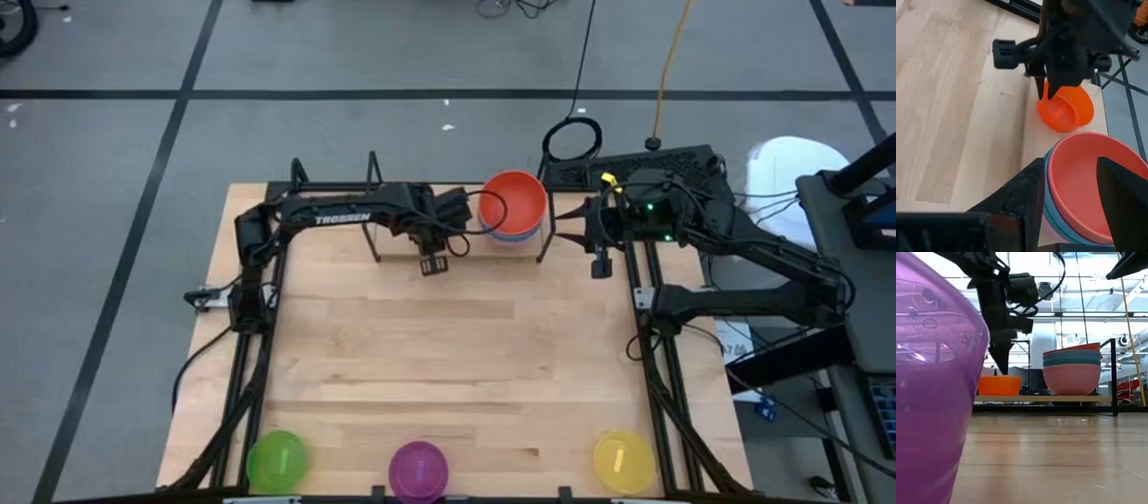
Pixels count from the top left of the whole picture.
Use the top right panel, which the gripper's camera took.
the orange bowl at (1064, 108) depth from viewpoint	48.7 cm
